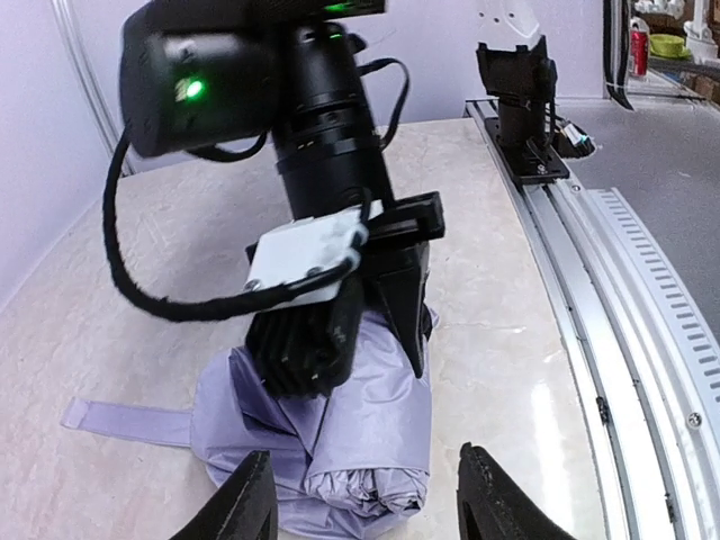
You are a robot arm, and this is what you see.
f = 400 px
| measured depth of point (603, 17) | 497 mm |
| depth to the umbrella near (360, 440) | 164 mm |
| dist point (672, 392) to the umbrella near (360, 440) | 206 mm |
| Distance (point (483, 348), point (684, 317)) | 167 mm |
